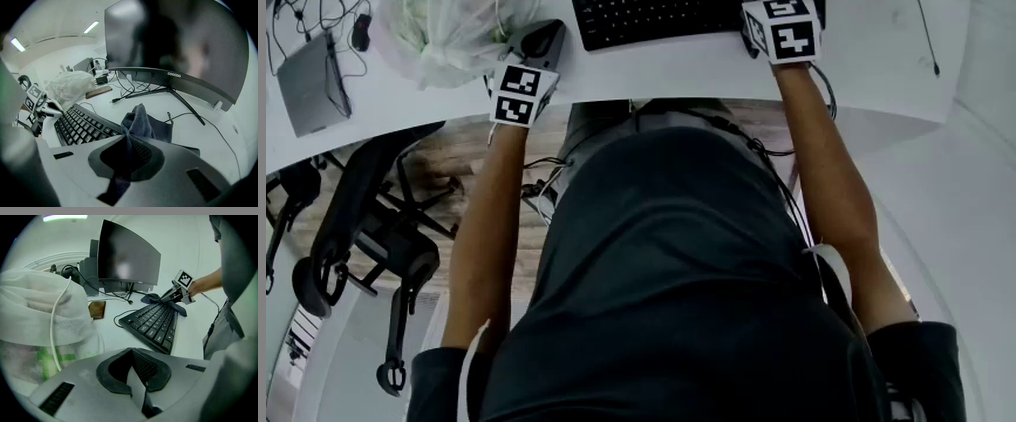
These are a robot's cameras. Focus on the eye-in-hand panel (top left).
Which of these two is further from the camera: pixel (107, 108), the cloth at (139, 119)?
Probably pixel (107, 108).

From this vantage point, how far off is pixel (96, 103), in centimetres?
Pixel (96, 103) sits about 25.4cm away.

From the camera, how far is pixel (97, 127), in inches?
It's 5.2in away.

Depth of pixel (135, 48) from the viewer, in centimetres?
About 17.7cm from the camera.

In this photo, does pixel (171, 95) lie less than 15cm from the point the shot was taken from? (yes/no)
no

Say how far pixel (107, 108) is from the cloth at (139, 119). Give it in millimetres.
Just about 148mm.

